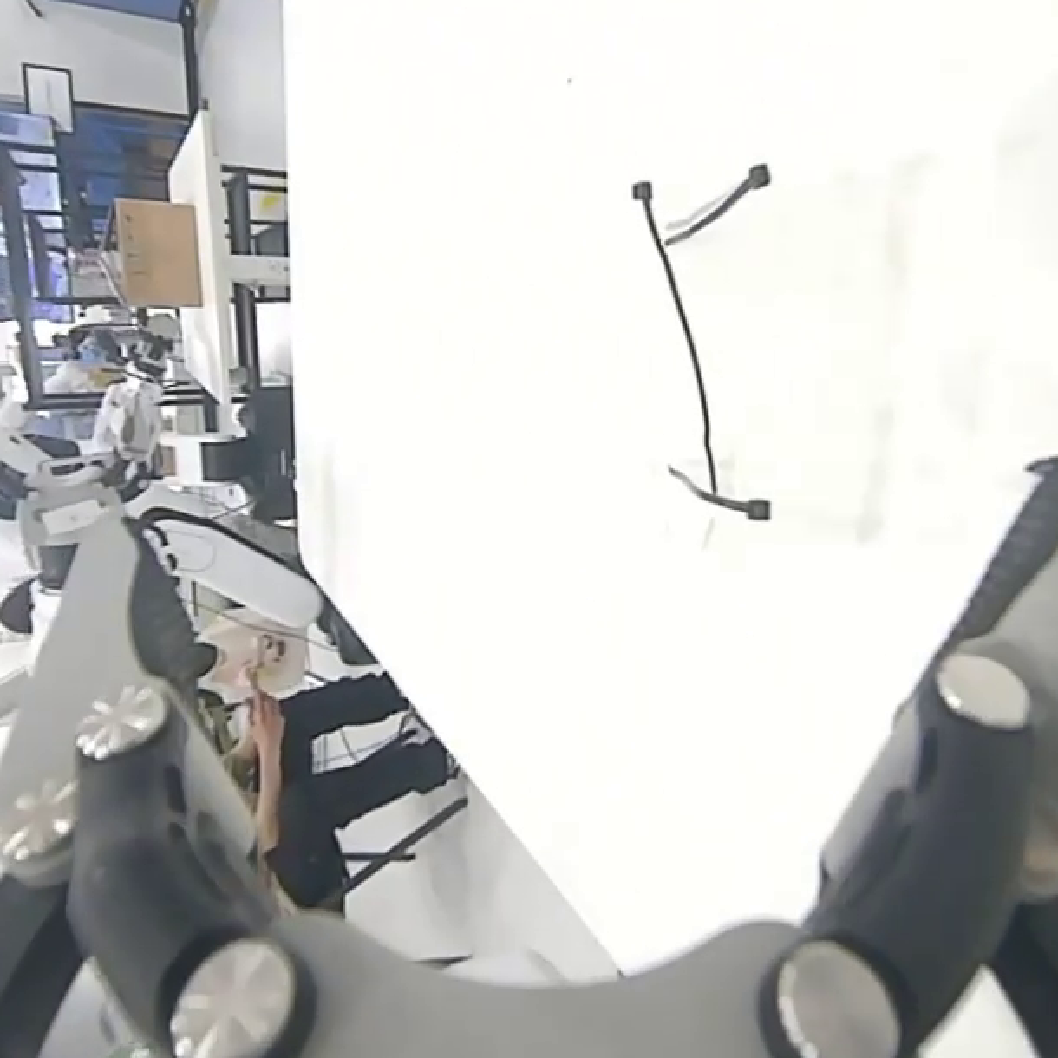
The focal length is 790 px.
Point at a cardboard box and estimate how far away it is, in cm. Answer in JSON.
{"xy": [162, 271], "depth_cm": 168.6}
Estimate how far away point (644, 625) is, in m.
0.294
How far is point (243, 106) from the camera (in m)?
3.720
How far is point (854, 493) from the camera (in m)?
0.208
